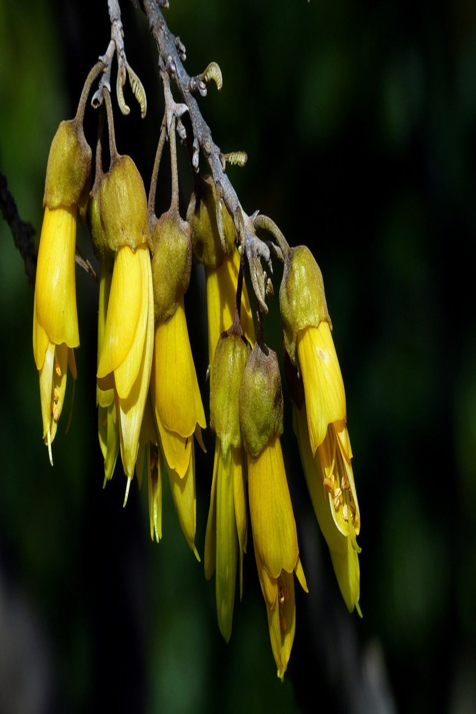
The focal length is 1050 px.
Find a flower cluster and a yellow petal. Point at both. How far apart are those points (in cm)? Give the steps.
Flower cluster: at (170, 376), depth: about 13.2 cm
Yellow petal: at (136, 392), depth: about 12.9 cm
Difference in the image plane: about 0.4 cm
Depth difference = 13.2 - 12.9 = 0.3 cm
Total distance = sqrt(difference in the image plane^2 + depth difference^2) = sqrt(0.4^2 + 0.3^2) = 0.5 cm
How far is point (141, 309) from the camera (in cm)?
13.0
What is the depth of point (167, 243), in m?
0.133
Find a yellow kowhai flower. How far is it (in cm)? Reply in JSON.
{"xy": [320, 414], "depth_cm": 12.7}
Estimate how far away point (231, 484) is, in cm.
13.7
